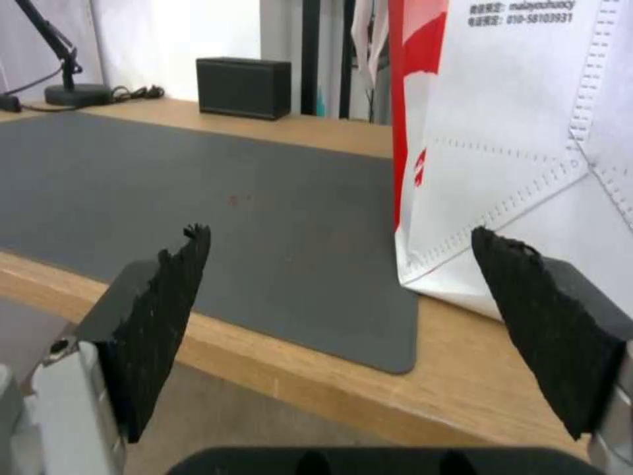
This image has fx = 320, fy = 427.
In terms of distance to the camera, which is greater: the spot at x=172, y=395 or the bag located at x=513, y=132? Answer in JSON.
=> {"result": "spot at x=172, y=395"}
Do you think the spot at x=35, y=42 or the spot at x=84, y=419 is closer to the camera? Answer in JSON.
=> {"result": "spot at x=84, y=419"}
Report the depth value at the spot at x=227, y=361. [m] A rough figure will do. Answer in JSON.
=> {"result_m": 0.21}
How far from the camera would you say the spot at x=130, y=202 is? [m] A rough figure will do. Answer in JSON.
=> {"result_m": 0.38}
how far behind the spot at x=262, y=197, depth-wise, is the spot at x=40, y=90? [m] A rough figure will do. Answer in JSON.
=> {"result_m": 0.65}
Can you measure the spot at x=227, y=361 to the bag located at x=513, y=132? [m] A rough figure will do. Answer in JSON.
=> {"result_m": 0.21}
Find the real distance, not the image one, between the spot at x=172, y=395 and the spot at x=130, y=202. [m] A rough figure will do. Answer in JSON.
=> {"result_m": 0.97}
